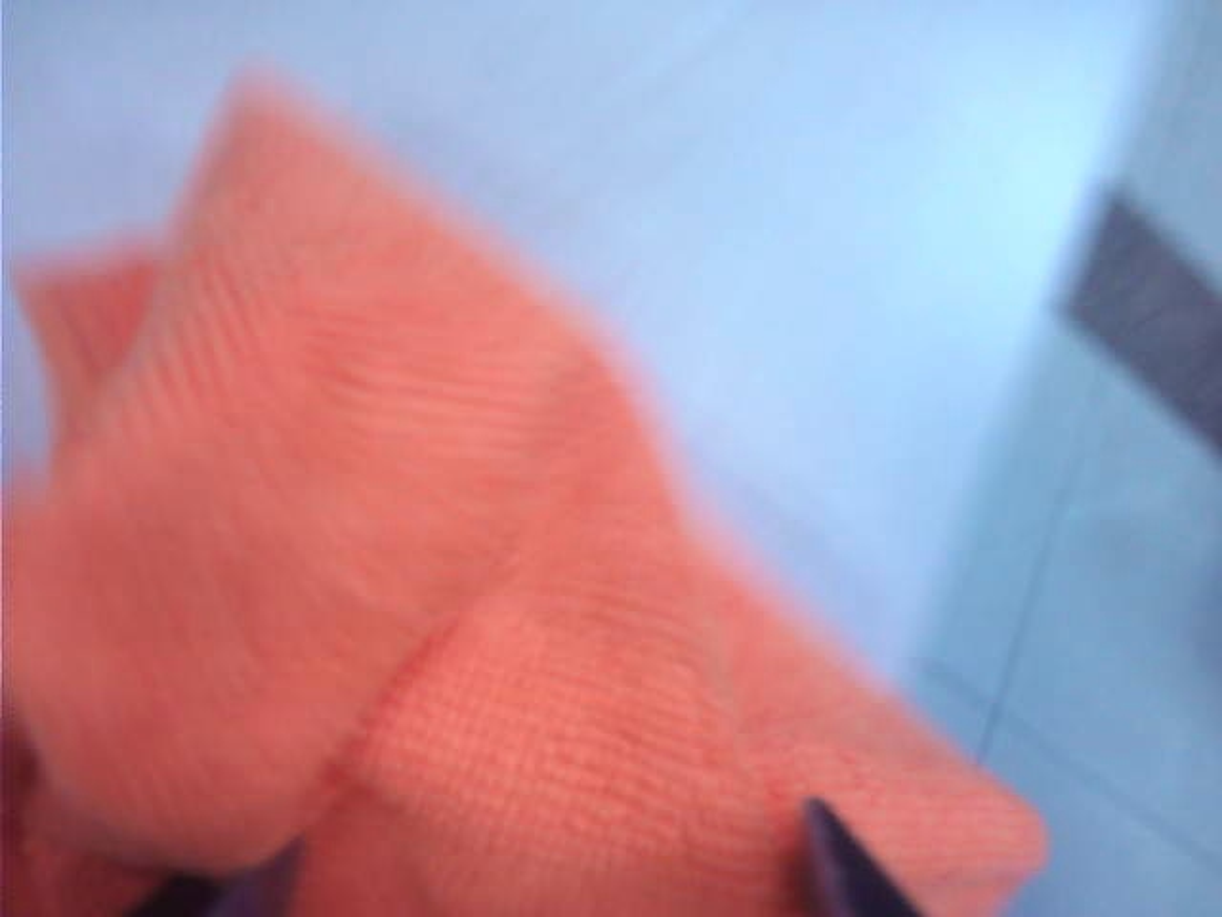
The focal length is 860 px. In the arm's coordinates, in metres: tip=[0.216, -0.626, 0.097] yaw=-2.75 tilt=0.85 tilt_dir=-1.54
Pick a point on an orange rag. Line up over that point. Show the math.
Orange rag: pixel (480, 633)
Going straight down, the gripper lands at: (537, 806)
Offset right in the picture: about -0.006 m
Offset up in the picture: about 0.019 m
Picture right, in the arm's axes = (cos(yaw), sin(yaw)) = (cos(-2.75), sin(-2.75)) = (-0.924, -0.382)
Picture up, in the arm's axes = (-sin(yaw), cos(yaw)) = (0.382, -0.924)
Move = offset right * picture right + offset up * picture up = -0.006 * (-0.924, -0.382) + 0.019 * (0.382, -0.924) = (0.013, -0.015) m
New position = tip + move = (0.216, -0.626) + (0.013, -0.015) = (0.229, -0.641) m
Length of the move = sqrt(0.013^2 + (-0.015)^2) = 0.01985 m
Lined up before moving (within 0.02 m)? 0.01985 < 0.02, so yes
